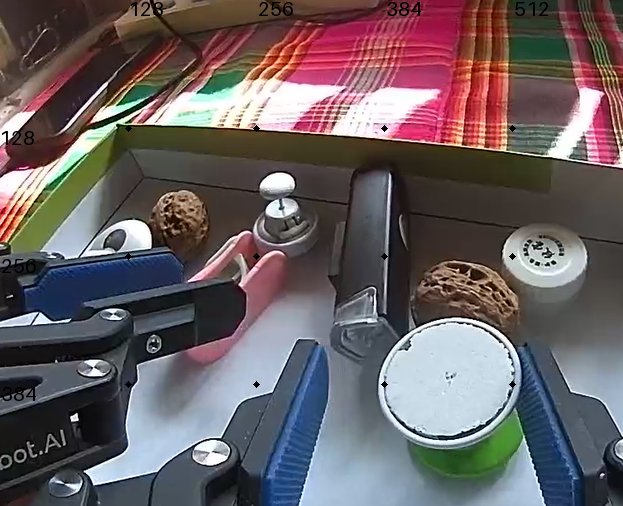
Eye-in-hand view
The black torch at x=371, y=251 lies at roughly 15.0 centimeters from the camera.
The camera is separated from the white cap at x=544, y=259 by 14.0 centimeters.
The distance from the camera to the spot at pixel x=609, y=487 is 6.7 centimeters.
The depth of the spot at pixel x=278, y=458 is 8.2 centimeters.
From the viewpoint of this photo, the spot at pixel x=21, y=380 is 8.5 centimeters away.
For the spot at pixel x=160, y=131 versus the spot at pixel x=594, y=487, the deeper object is the spot at pixel x=160, y=131.
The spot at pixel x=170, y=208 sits 19.6 centimeters from the camera.
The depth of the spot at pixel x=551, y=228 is 14.7 centimeters.
